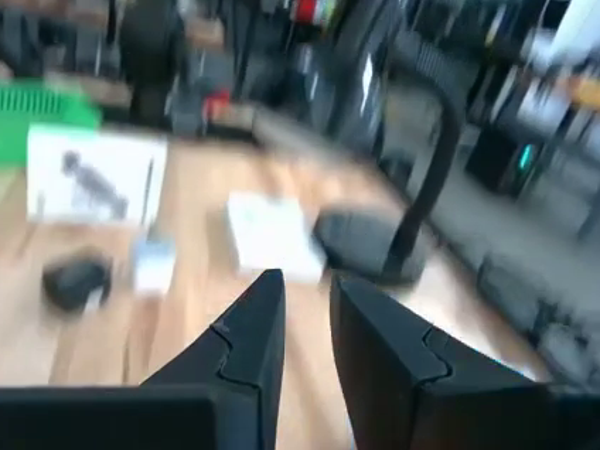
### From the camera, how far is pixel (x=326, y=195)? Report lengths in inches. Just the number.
25.1

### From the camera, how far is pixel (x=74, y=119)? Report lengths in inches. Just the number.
21.3

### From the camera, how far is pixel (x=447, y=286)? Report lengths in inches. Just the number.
20.3

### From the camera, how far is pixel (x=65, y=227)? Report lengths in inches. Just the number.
16.3

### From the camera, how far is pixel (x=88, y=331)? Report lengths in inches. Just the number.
12.6

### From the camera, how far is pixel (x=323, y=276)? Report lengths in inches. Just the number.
18.3

